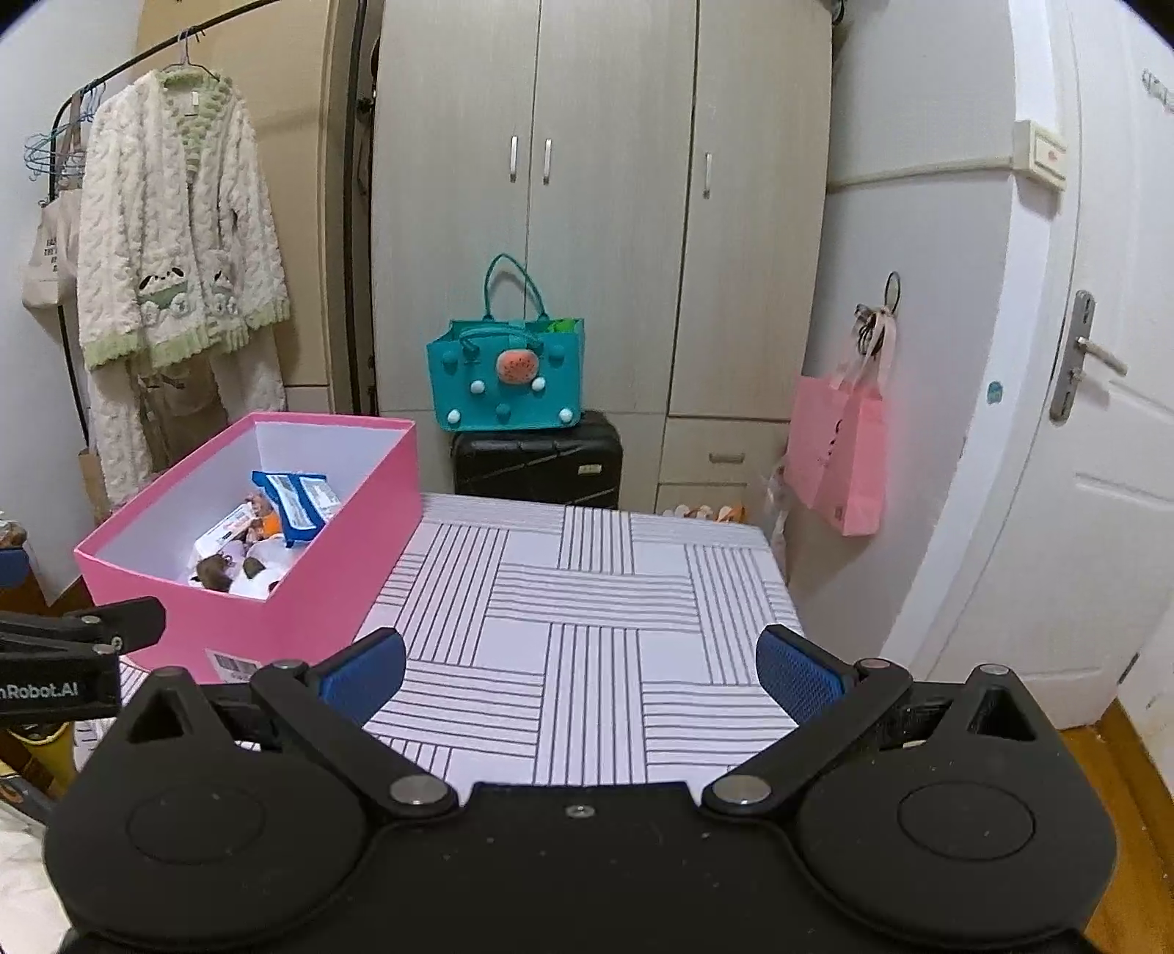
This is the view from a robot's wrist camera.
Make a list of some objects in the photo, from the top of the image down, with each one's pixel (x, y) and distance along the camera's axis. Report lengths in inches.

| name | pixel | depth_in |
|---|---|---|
| white door | [456, 78] | 33.9 |
| white door | [610, 160] | 38.9 |
| wooden wardrobe | [657, 168] | 39.5 |
| white door | [757, 190] | 40.7 |
| teal felt handbag | [486, 373] | 40.0 |
| pink tote bag | [835, 461] | 38.1 |
| black suitcase | [581, 464] | 43.0 |
| blue snack bag | [304, 503] | 17.0 |
| plush toy | [259, 585] | 12.7 |
| pink box | [317, 610] | 12.6 |

